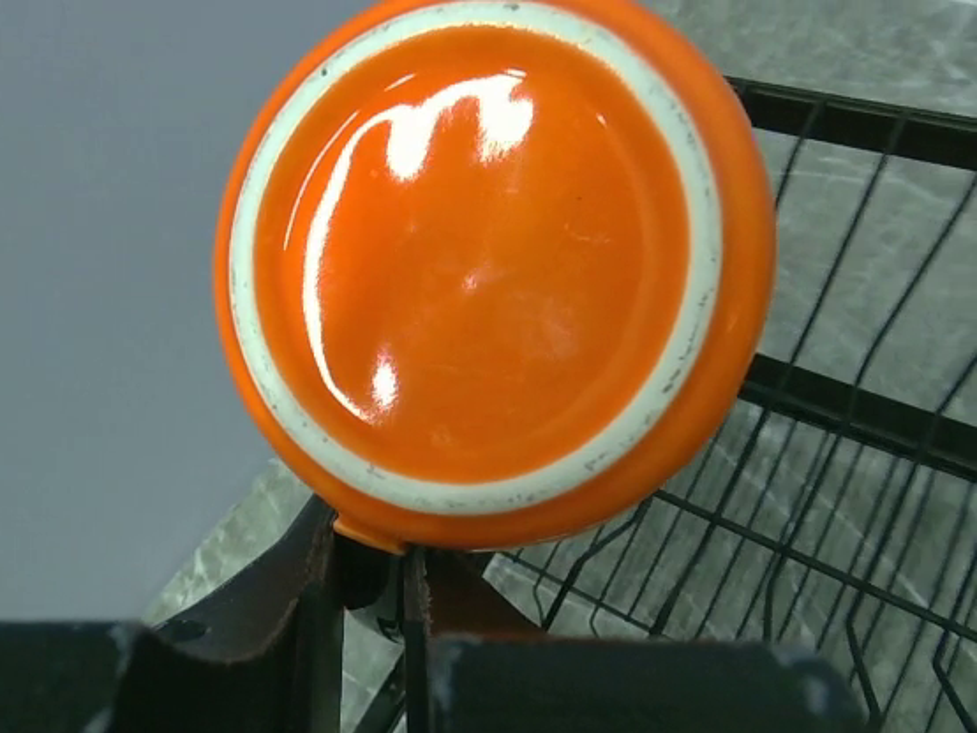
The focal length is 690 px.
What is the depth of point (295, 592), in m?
0.091
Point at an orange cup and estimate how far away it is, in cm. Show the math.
Position in the image: (492, 256)
Edges: (214, 274), (771, 274)
Size in pixels = 771 − 214 = 557 px
Physical size ≈ 7.9 cm
Depth = focal length × physical size ÷ size in pixels = 690 × 7.9 ÷ 557 = 9.8 cm
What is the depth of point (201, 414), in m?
0.444
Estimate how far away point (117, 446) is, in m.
0.407
